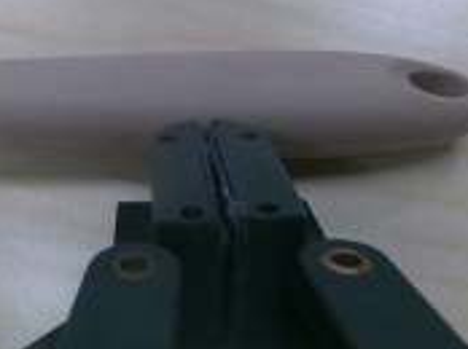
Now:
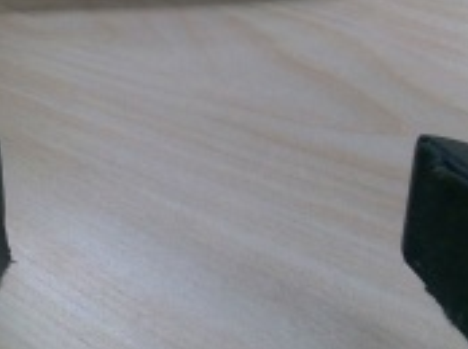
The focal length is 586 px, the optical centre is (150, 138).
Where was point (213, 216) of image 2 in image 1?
out of view
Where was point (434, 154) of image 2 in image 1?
on the gripper
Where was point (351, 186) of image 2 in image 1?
out of view
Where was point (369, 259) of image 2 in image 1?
out of view
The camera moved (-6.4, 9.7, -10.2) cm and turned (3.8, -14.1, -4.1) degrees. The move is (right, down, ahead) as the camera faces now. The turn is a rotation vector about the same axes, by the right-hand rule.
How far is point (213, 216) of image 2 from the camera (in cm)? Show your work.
Same point in image 1: out of view, so can't triangulate
Estimated depth ≈ 15.2 cm
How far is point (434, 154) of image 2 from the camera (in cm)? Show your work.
Same point in image 1: it moves with the camera, so can't triangulate
Estimated depth ≈ 9.0 cm
